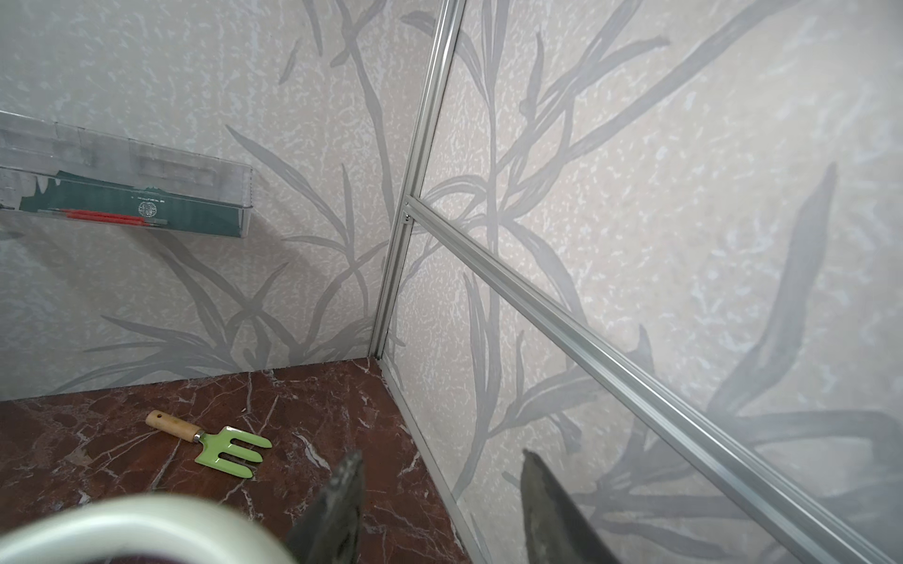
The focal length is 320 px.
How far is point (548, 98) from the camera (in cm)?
42.4
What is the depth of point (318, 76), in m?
0.539
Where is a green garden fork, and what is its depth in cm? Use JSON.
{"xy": [217, 443], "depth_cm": 52.3}
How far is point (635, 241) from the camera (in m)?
0.335
